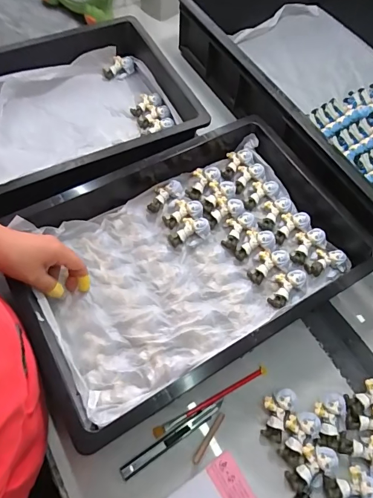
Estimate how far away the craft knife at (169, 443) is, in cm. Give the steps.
Edges: (121, 475), (222, 401)
True size across the line of sight ≈ 15.1 cm
Size in pixels = √((222 − 121)² + (475 − 401)²) = 125 px
Focal length ≈ 390 px
Distance = focal length × true size / size in pixels = 390 × 15.1 / 125 = 47.1 cm
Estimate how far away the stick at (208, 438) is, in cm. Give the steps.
Edges: (222, 412), (193, 464)
True size across the line of sight ≈ 7.2 cm
Size in pixels = √((222 − 193)² + (464 − 412)²) = 60 px
Distance = focal length × true size / size in pixels = 390 × 7.2 / 60 = 46.8 cm
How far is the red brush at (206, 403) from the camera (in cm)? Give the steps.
Edges: (153, 435), (266, 370)
True size across the line of sight ≈ 16.4 cm
Size in pixels = √((266 − 153)² + (435 − 370)²) = 130 px
Distance = focal length × true size / size in pixels = 390 × 16.4 / 130 = 49.2 cm
